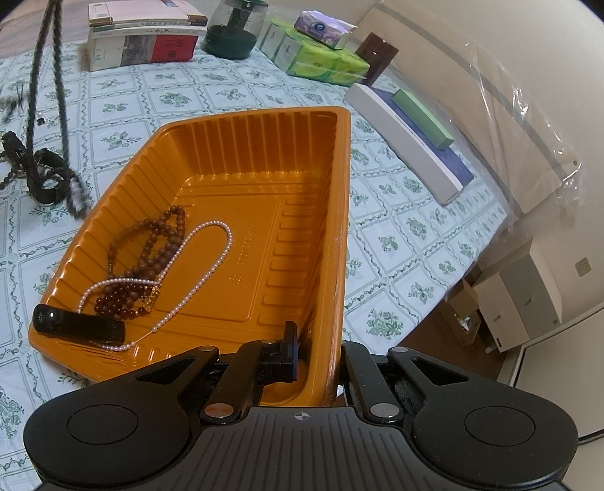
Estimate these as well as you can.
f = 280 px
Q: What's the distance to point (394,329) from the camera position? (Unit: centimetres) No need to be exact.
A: Roughly 32 centimetres
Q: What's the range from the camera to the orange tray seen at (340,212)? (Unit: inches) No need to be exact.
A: Roughly 6 inches
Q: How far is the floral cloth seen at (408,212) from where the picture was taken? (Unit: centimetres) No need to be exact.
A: Roughly 46 centimetres
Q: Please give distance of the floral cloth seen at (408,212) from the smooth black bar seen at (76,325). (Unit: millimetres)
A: Roughly 481 millimetres
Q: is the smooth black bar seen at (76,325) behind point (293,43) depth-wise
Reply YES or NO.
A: NO
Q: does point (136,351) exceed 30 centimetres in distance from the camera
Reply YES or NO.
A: NO
